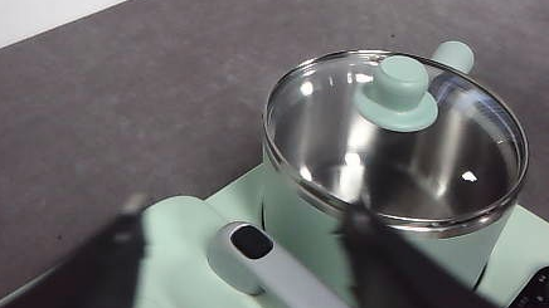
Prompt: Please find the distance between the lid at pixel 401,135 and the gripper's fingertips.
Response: 242 millimeters

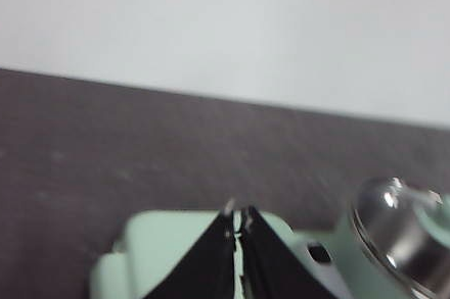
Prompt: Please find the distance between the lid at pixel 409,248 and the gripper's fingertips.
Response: 375 millimeters

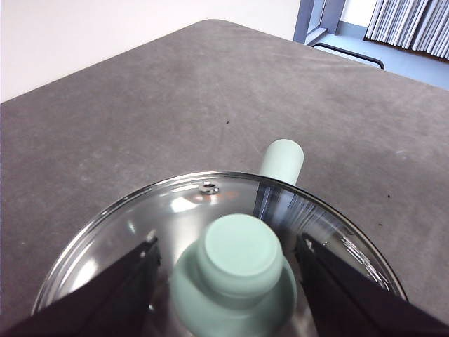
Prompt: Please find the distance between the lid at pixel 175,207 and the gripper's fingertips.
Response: 55 millimeters

